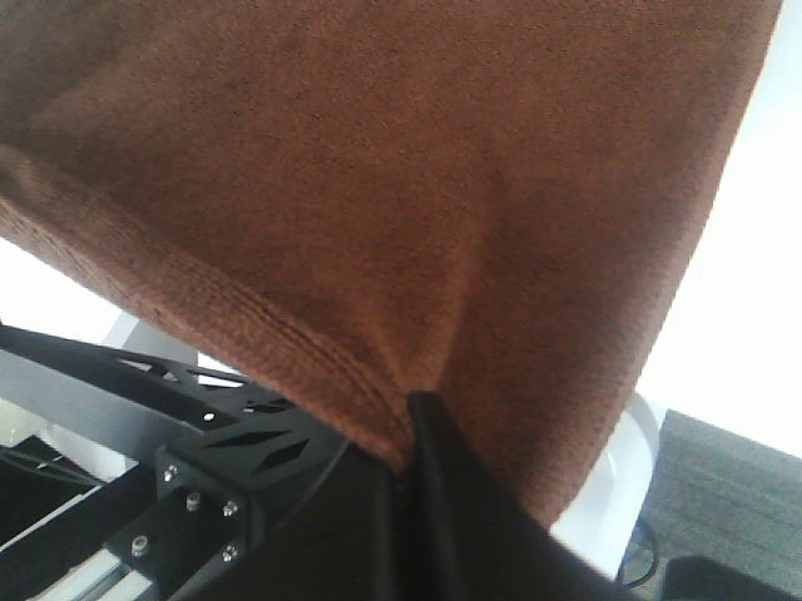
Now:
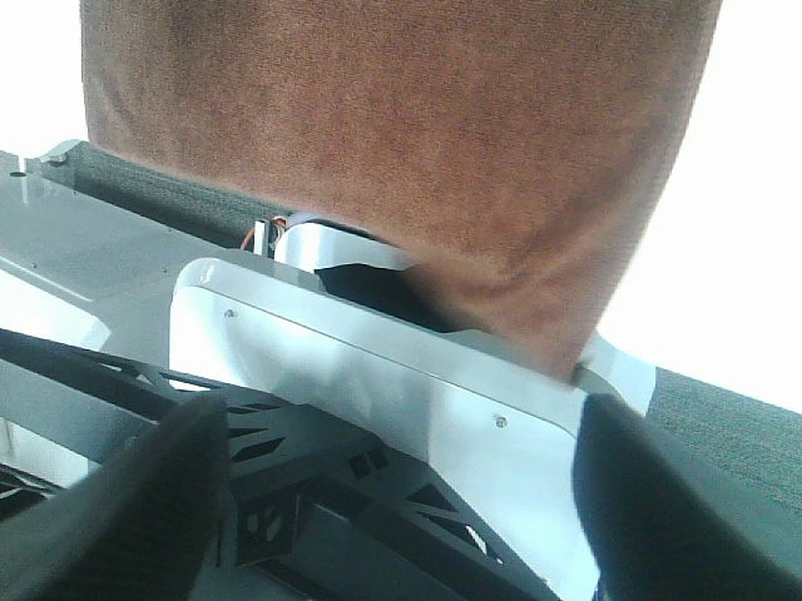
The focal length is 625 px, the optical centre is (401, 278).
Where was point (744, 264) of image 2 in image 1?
[763, 319]
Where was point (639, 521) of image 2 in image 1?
on the gripper
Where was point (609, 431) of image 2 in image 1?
on the gripper
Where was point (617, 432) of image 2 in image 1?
on the gripper
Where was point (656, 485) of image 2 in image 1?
on the gripper
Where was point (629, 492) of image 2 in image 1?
on the gripper
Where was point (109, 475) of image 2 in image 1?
on the gripper
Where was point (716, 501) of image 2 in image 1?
on the gripper
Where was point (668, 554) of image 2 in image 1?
on the gripper
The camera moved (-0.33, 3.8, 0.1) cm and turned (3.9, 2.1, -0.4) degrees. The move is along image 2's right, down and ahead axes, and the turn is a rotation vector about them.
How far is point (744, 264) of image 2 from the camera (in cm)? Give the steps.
Match in image 1: (763, 319)
Lens distortion: small
Corrected for the turn = (763, 319) rotated by (-3.9, -2.1, 0.4) degrees = (735, 363)
Shift in y = 363 - 264 = 99 px
Pixels from centre = 363 - 278 = 85 px
Depth = (focal length · move down - pixels from centre · move ahead) / shift = (625 · 3.8 - 85 · 0.1) / 99 = (2375 - 8.5) / 99 = 2366.5 / 99 = 23.9 cm
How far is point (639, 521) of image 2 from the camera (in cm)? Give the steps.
Match in image 1: it moves with the camera, so can't triangulate
Depth by eye ≈ 9.4 cm
